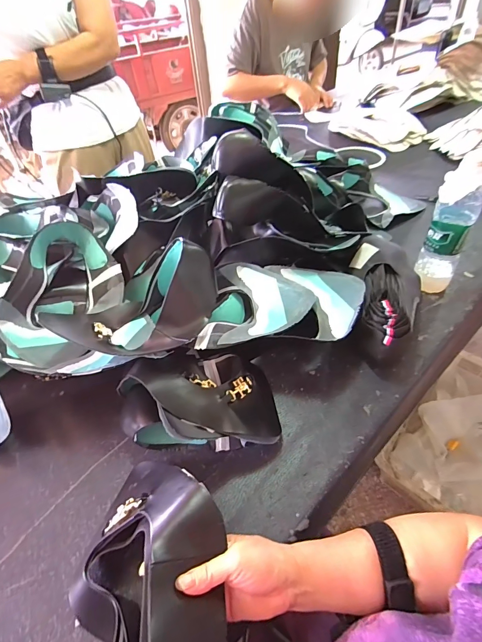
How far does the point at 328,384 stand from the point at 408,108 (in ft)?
3.93

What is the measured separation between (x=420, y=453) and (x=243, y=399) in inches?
34.31

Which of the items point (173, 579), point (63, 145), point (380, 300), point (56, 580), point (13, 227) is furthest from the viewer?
point (63, 145)

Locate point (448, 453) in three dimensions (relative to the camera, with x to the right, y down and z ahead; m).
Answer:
(0.629, 0.403, 1.039)

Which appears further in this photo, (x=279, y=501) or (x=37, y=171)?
(x=37, y=171)

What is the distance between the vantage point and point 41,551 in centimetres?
38.1

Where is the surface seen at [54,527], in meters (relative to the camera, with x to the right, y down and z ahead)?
(-0.217, 0.239, 0.397)

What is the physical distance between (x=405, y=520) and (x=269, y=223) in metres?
0.44

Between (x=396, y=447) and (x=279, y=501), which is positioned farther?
(x=396, y=447)

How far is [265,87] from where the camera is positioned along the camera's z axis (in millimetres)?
1329

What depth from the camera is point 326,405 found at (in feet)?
1.56

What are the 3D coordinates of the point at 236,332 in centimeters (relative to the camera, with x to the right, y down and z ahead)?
(-0.6, 1.6, 45.7)

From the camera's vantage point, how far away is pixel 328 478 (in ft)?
1.35

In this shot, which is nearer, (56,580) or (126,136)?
(56,580)

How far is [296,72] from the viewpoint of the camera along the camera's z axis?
1.45m

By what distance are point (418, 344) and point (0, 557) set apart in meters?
0.61

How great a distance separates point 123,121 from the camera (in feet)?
3.35

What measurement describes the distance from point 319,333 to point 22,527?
1.442 feet

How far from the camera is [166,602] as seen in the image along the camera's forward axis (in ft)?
0.87

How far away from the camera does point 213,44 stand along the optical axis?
6.778 feet

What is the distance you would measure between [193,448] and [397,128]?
1.16 metres

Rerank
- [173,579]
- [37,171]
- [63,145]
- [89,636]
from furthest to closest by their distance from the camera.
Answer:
[37,171], [63,145], [89,636], [173,579]

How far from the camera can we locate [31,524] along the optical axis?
1.315 feet
